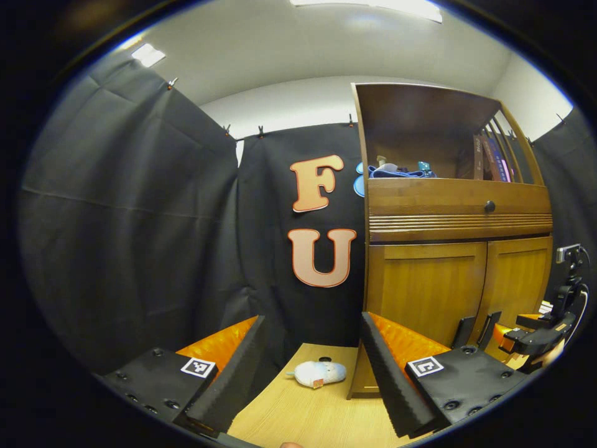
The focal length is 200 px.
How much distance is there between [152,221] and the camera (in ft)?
1.791

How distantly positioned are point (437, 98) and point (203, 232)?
1147 millimetres

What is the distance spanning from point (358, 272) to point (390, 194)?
56.8 cm

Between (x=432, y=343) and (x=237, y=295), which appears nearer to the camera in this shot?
(x=432, y=343)

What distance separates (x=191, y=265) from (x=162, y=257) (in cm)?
15.3

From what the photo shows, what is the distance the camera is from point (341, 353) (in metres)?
0.767

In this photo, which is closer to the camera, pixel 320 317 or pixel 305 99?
pixel 320 317

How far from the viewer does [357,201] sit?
34.50 inches

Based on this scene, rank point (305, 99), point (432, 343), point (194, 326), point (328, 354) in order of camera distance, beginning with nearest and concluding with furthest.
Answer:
point (432, 343) → point (194, 326) → point (328, 354) → point (305, 99)

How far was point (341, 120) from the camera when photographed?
105.7 cm

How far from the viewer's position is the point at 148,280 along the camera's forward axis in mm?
483

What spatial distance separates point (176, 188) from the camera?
677 mm

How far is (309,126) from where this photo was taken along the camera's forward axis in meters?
1.097

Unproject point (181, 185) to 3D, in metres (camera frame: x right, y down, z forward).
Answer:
(-0.483, -0.178, 0.707)

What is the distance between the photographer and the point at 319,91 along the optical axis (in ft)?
6.513

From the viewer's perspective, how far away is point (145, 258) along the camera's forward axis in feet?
1.618

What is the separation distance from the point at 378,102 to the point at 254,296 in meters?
1.142

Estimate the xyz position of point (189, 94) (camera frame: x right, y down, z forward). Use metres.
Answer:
(-1.802, -2.340, 2.181)

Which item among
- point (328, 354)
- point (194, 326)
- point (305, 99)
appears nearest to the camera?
point (194, 326)

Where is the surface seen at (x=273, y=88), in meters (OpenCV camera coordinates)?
(-0.392, -2.155, 2.175)

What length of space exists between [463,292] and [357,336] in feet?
2.344

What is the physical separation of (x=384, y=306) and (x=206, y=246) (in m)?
0.747
